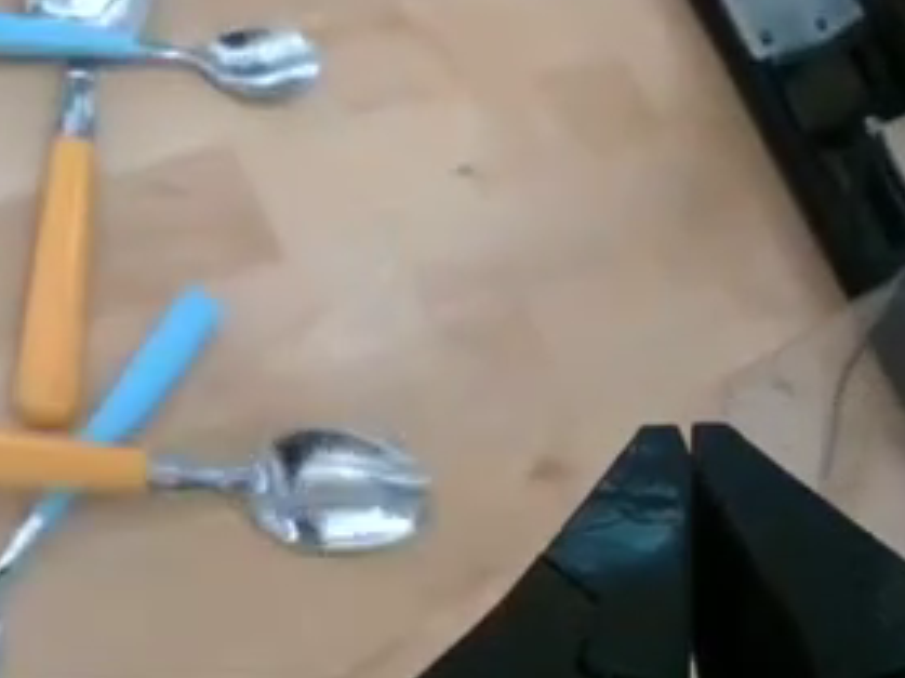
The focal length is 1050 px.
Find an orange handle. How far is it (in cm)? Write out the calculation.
Pixel: (53, 319)
Edges: (44, 425), (72, 138)
Apparent span = sqrt((72 - 44)^2 + (425 - 138)^2) = 288 px
Actual span: about 9.7 cm
Depth = focal length * actual span / apparent span = 1050 * 9.7 / 288 = 35.4 cm
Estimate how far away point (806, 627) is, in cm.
6.4
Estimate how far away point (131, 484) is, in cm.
32.2
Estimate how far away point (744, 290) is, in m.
0.521
